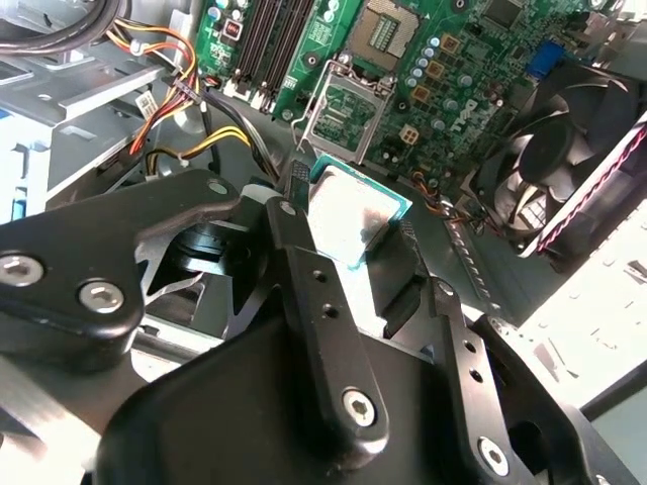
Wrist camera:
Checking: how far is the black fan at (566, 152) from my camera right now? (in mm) about 204 millimeters
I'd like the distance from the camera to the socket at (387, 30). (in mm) about 274 millimeters
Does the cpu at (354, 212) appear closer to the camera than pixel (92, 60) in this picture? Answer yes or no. yes
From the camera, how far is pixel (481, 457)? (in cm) about 6.7 centimeters
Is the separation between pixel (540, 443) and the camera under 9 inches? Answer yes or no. yes
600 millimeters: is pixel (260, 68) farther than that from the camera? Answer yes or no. no
